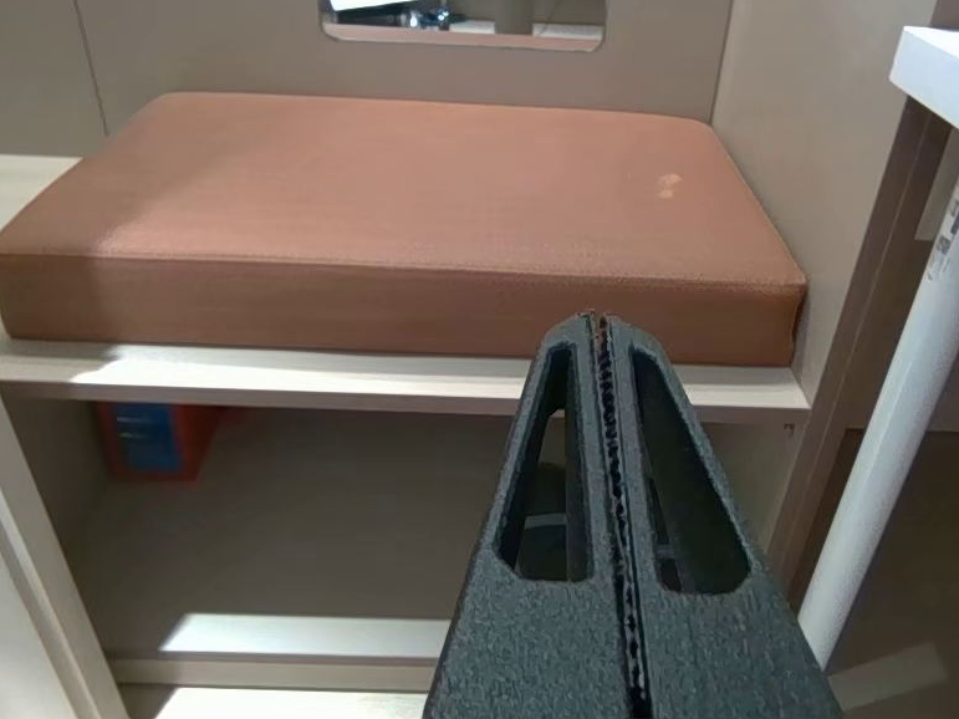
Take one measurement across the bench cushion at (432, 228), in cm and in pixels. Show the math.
True size ≈ 67.8 cm
Endpoints: (20, 212), (782, 242)
Size in pixels = √((782 - 20)² + (242 - 212)²) = 763 px
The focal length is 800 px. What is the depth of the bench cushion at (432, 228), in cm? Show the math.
Depth = focal length × true size / size in pixels = 800 × 67.8 / 763 = 71.1 cm
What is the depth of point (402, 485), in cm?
108.4
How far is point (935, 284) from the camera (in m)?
0.530
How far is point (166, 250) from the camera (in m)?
0.656
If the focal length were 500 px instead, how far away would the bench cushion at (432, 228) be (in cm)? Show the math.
Depth = focal length × true size / size in pixels = 500 × 67.8 / 763 = 44.4 cm
